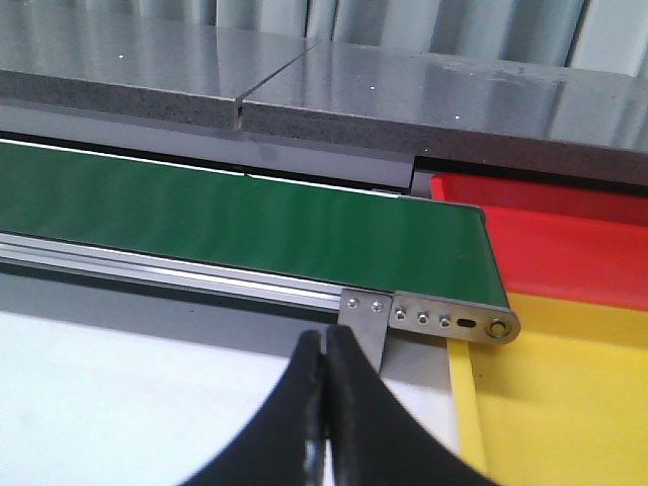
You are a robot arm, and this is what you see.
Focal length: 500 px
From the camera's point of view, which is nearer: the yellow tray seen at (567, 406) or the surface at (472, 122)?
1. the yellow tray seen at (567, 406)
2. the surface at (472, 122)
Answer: 1.
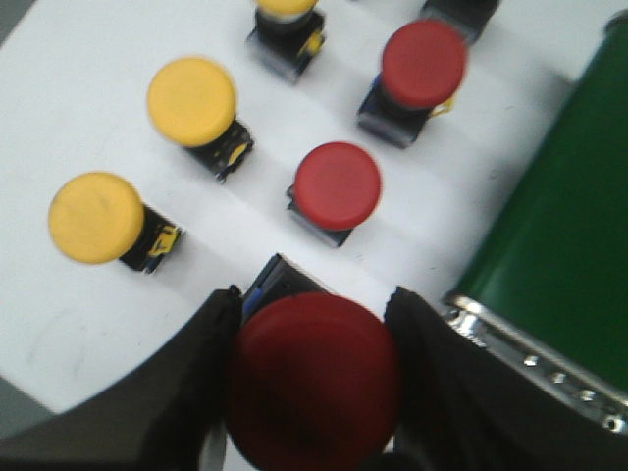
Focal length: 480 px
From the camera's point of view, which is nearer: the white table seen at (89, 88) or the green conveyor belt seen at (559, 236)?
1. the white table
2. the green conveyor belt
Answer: 2.
